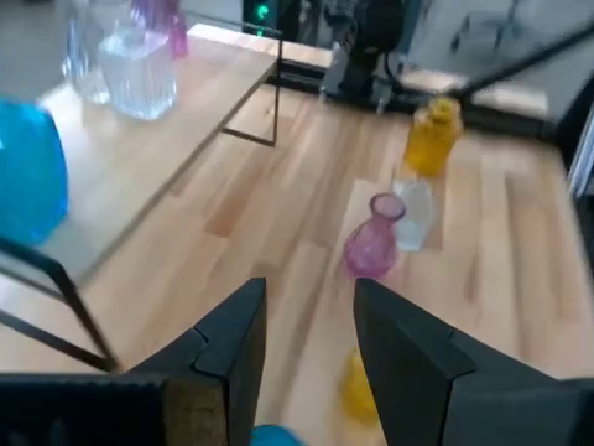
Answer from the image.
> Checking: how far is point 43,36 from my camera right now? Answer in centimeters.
263.1cm
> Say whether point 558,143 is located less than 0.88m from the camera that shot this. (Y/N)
Y
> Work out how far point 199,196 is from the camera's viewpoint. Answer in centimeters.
56.3cm
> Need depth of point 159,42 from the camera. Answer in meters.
0.401m
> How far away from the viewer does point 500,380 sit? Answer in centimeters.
5.7cm
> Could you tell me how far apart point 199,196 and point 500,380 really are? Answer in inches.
21.1in
